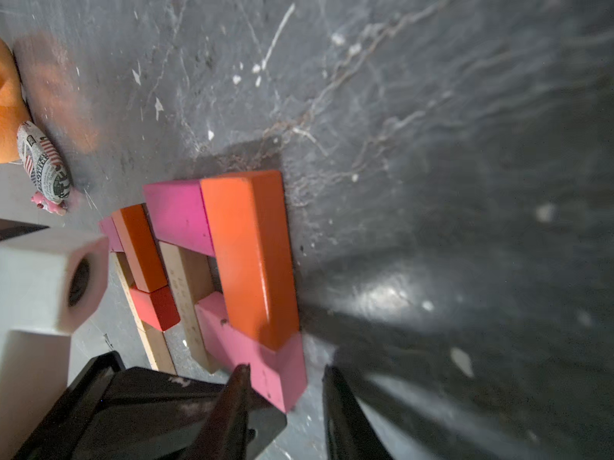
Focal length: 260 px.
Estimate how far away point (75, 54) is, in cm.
19.7
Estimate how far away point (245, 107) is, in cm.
9.3
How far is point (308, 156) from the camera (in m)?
0.081
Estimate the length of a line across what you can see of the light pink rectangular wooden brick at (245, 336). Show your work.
Physical size ≈ 6.5 cm
Edge pixels: (200, 301), (306, 384)
Size in pixels = √((306 - 200)² + (384 - 301)²) = 135 px
